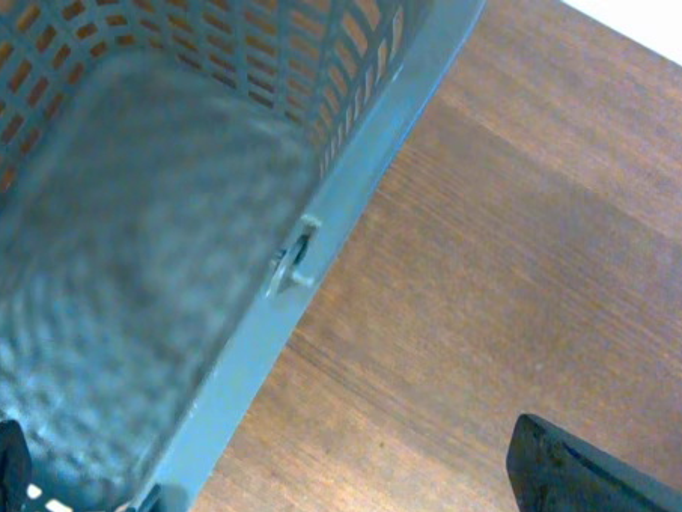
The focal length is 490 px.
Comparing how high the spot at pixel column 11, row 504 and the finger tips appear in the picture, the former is lower.
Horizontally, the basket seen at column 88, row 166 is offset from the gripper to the left.
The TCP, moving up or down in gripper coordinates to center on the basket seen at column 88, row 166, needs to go 3.2 cm down.
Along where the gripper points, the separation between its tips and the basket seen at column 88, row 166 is 35.1 cm.
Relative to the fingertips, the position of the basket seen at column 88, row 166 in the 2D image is higher.
